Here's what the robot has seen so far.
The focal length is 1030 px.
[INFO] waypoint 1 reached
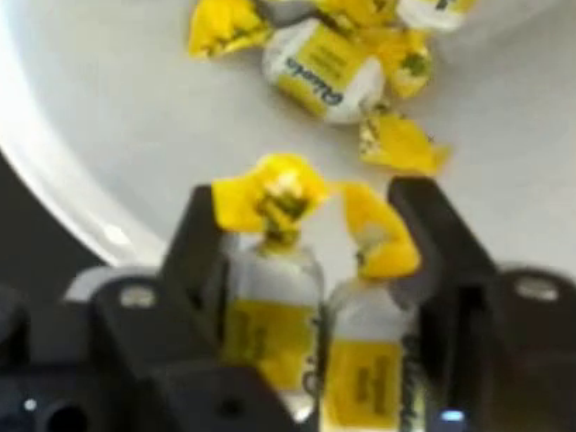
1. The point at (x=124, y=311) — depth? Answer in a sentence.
From where the picture was taken, the point at (x=124, y=311) is about 12.3 centimeters away.
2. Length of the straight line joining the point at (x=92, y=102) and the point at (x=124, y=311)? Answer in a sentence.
From the point at (x=92, y=102) to the point at (x=124, y=311) it is 7.2 centimeters.
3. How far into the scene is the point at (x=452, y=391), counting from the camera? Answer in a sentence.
By my estimate, the point at (x=452, y=391) is 14.7 centimeters from the camera.
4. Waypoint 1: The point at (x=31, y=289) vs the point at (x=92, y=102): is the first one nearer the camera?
no
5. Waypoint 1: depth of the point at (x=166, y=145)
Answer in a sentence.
The estimated depth of the point at (x=166, y=145) from the camera is 19.8 centimeters.
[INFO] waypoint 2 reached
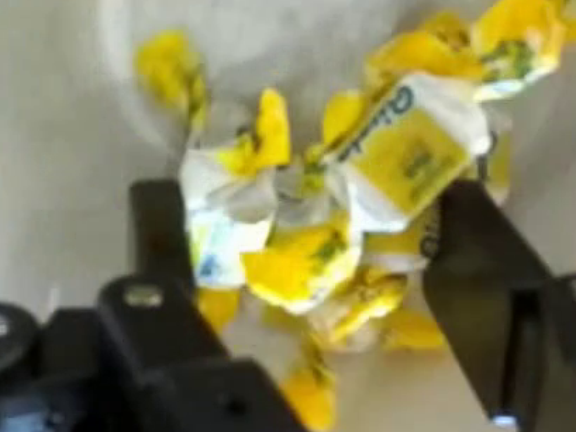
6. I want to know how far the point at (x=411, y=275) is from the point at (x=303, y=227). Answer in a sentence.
A straight line from the point at (x=411, y=275) to the point at (x=303, y=227) would be 2.3 centimeters long.
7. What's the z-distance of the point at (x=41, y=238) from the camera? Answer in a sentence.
From the viewpoint of this photo, the point at (x=41, y=238) is 17.5 centimeters away.
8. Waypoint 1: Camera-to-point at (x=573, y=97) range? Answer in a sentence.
The z-distance from the camera to the point at (x=573, y=97) is 21.7 centimeters.
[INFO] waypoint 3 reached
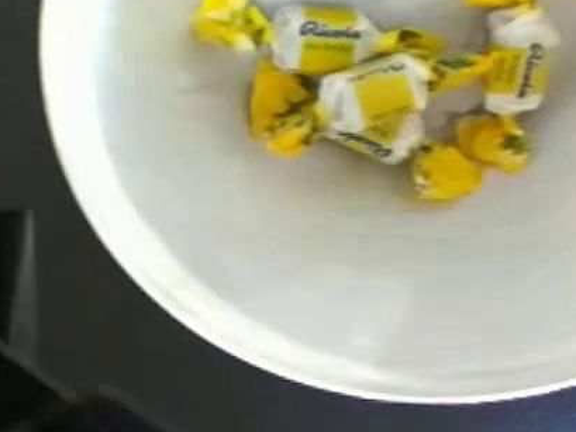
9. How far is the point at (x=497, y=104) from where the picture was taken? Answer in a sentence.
The distance between the lens and the point at (x=497, y=104) is 26.0 centimeters.
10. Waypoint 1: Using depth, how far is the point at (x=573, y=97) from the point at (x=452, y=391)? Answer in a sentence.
Taking depth into account, the point at (x=573, y=97) and the point at (x=452, y=391) are 9.1 centimeters apart.
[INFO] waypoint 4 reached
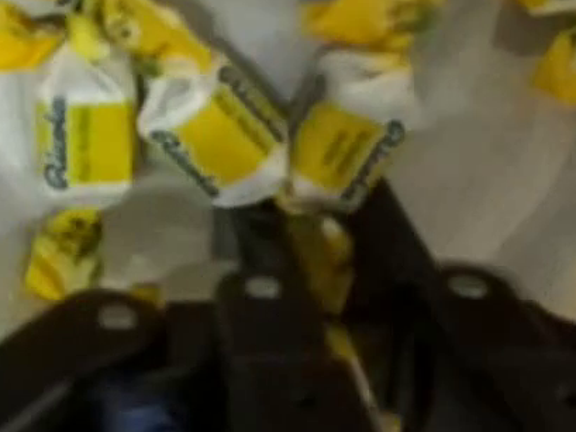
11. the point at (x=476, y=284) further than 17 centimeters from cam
no
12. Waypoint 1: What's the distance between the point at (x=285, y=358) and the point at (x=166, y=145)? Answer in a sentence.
As the crow flies, the point at (x=285, y=358) to the point at (x=166, y=145) is 6.9 centimeters.
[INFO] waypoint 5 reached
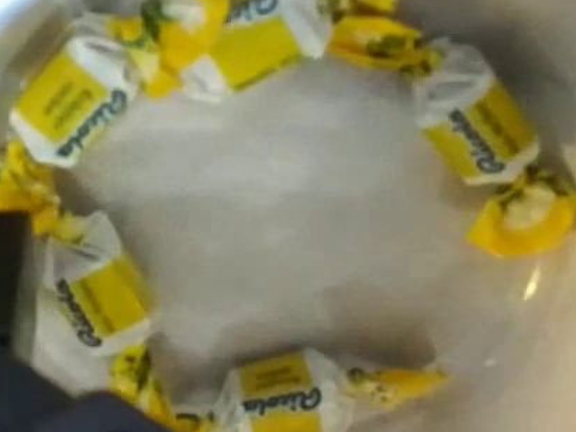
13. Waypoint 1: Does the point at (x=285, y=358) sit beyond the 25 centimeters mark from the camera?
no
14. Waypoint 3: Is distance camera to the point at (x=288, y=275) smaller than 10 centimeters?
no
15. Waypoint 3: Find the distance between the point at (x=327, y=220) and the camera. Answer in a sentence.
The distance between the lens and the point at (x=327, y=220) is 25.3 centimeters.
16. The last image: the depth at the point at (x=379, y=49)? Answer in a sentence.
The depth of the point at (x=379, y=49) is 17.3 centimeters.
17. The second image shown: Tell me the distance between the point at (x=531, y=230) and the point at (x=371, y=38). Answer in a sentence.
Measured in 3D, the distance from the point at (x=531, y=230) to the point at (x=371, y=38) is 4.9 centimeters.
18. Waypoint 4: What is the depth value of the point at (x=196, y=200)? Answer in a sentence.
The depth of the point at (x=196, y=200) is 16.8 centimeters.
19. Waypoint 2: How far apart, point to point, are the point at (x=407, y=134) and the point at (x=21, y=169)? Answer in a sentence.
The actual distance between the point at (x=407, y=134) and the point at (x=21, y=169) is close to 6.5 centimeters.
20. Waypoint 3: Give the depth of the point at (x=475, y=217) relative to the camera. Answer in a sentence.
The depth of the point at (x=475, y=217) is 25.8 centimeters.
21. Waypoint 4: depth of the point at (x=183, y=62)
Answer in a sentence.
Seen from the camera, the point at (x=183, y=62) lies at a depth of 14.6 centimeters.
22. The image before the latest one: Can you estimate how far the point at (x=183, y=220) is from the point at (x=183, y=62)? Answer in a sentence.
The 3D distance between the point at (x=183, y=62) and the point at (x=183, y=220) comes to 3.2 centimeters.
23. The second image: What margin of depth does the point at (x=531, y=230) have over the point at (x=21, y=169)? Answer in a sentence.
Taking the point at (x=21, y=169) as the reference, the point at (x=531, y=230) is farther away by 4.1 centimeters.
